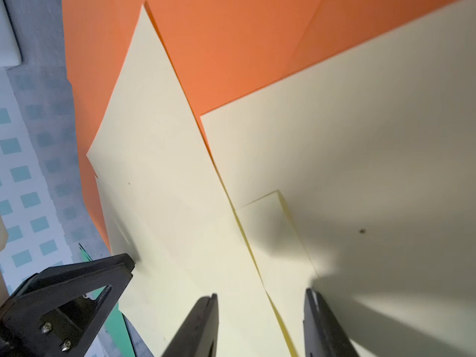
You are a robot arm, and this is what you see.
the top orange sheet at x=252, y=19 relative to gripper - Left by 0.3 cm / up by 9.4 cm / forward by 3.0 cm
